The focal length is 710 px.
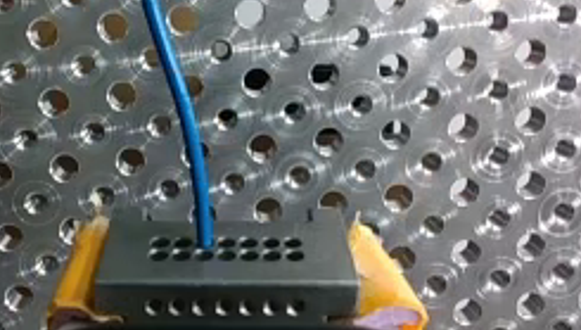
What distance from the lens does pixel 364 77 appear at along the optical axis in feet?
0.697

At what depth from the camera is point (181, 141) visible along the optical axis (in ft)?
0.691

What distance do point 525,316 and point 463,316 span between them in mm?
19

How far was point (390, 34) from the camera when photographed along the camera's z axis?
210mm

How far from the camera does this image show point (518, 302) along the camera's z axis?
0.238 metres

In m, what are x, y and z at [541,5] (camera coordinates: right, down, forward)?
(0.072, -0.046, 0.213)

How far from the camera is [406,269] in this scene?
231 millimetres

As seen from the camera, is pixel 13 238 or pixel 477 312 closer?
pixel 13 238

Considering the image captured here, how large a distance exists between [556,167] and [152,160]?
0.122 meters

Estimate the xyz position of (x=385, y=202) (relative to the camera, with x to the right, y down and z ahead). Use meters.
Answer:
(0.029, 0.012, 0.223)

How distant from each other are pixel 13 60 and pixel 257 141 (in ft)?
0.249

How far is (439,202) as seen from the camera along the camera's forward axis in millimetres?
225

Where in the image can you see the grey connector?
[228,269]

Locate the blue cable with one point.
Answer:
(169, 67)

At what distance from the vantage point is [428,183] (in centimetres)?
22.3

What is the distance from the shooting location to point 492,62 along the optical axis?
8.50 inches

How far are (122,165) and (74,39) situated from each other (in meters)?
0.040

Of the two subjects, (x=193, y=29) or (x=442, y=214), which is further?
(x=442, y=214)
